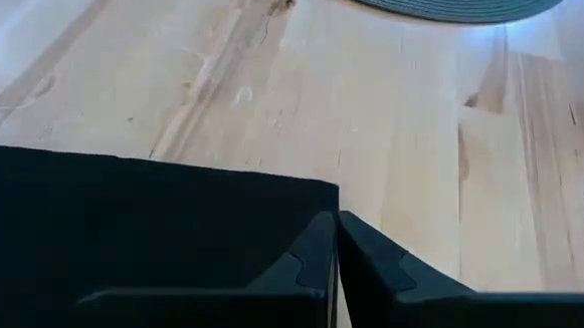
For pixel (153, 141) and pixel (340, 72), which is farther from the camera? pixel (340, 72)
Is pixel (441, 168) at less than 400 millimeters from the camera? Answer yes or no. yes
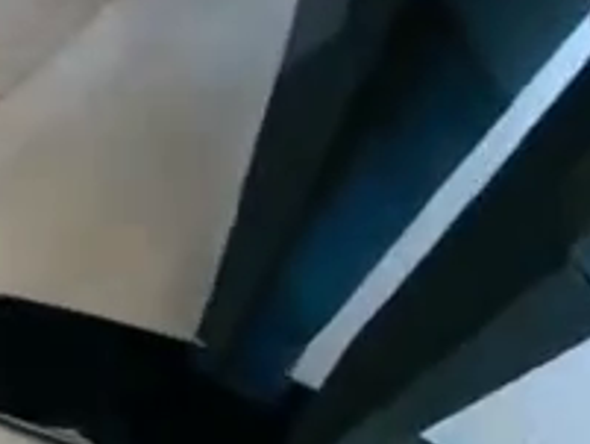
For pixel (585, 413) and pixel (427, 369), which is farther from the camera? pixel (585, 413)
Is pixel (19, 386) at less than 68 millimeters from the camera? Answer yes or no. no
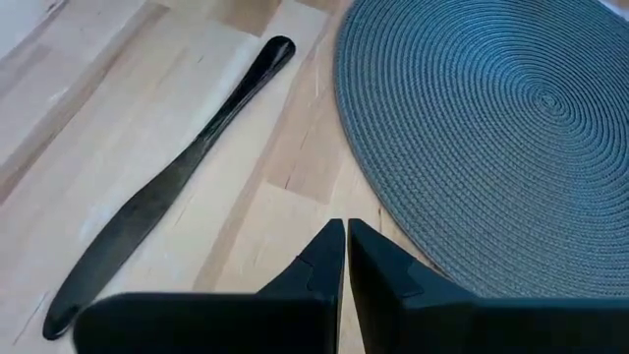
For pixel (26, 221) and pixel (389, 62), which is farther from the camera? pixel (389, 62)
Is pixel (277, 282) at less than 130 millimeters from the camera? Answer yes or no. yes
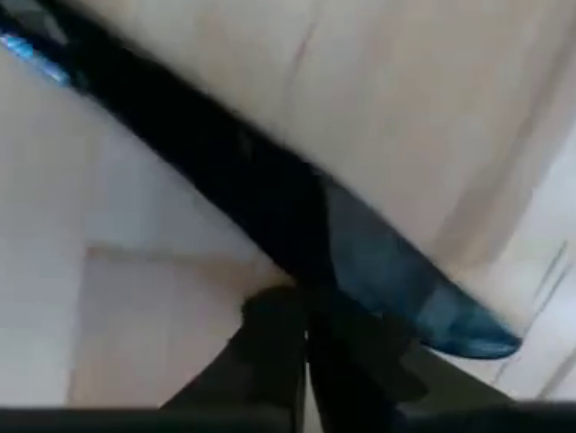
For pixel (242, 97) and pixel (401, 272), which is farther from the camera? pixel (401, 272)
Is pixel (49, 391) at less than 50 millimeters from the camera? Answer yes or no. no
